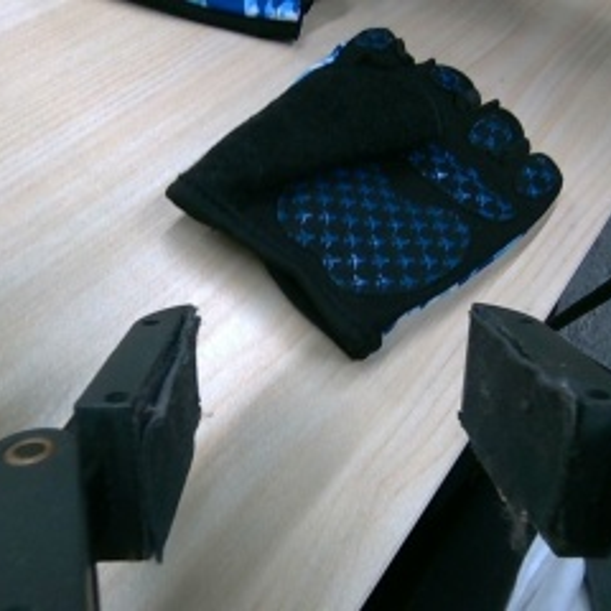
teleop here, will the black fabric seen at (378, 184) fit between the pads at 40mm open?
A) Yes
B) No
B

